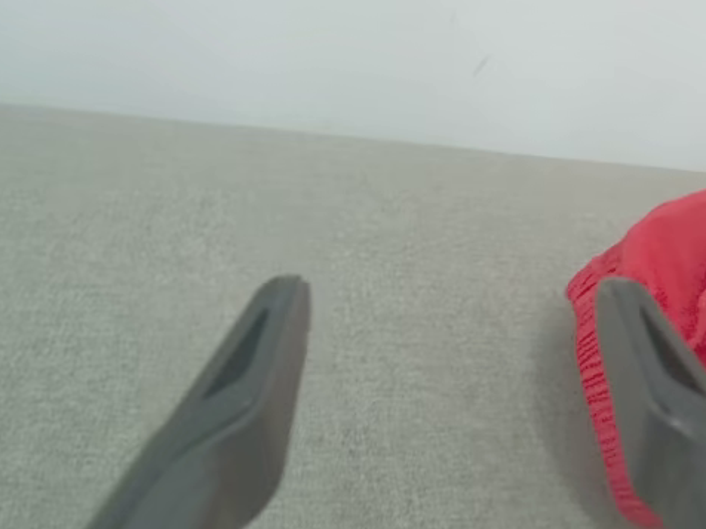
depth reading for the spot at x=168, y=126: 42.4 cm
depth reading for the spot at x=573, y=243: 35.6 cm
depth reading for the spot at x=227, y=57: 59.9 cm
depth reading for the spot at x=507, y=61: 62.4 cm
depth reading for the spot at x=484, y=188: 40.2 cm
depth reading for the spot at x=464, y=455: 23.3 cm
